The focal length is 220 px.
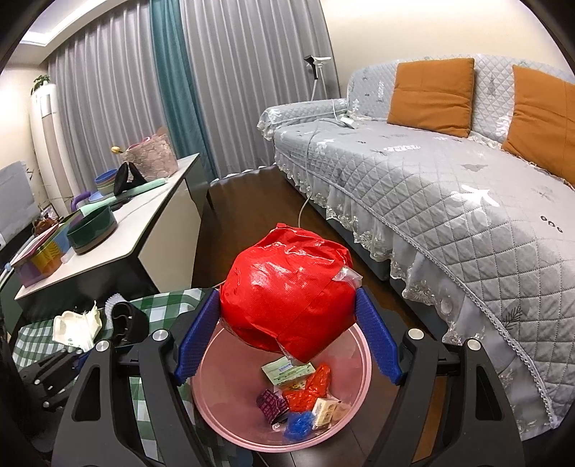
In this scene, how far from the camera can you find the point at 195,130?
5.679 ft

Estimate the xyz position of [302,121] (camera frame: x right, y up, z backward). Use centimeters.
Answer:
(10.9, 84.9, -147.6)

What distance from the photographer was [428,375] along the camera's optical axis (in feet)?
0.16

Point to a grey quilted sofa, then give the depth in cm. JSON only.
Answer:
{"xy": [449, 187], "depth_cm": 29.1}

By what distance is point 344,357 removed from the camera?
0.32 meters

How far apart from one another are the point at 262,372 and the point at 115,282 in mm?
351

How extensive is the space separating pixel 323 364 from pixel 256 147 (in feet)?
6.58

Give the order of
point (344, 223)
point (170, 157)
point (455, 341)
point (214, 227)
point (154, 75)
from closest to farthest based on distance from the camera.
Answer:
point (455, 341) → point (344, 223) → point (170, 157) → point (214, 227) → point (154, 75)

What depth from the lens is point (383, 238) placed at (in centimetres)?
50.9

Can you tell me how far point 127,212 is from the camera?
1.631 feet

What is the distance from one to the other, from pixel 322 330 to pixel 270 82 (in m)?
2.21

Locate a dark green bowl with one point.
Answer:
(92, 230)

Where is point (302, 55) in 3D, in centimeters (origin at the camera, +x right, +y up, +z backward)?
(15.1, 176.6, -162.7)

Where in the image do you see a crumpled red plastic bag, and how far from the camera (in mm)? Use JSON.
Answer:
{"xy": [288, 287], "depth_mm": 106}

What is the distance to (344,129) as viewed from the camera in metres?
0.97

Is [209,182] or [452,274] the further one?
[209,182]

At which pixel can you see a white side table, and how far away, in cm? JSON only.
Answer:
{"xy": [119, 234], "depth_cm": 37.9}

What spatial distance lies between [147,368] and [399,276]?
1.768 feet

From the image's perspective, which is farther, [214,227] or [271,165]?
[271,165]

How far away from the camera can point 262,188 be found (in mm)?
1665

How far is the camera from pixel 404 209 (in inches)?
15.85

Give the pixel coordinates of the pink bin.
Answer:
(230, 428)
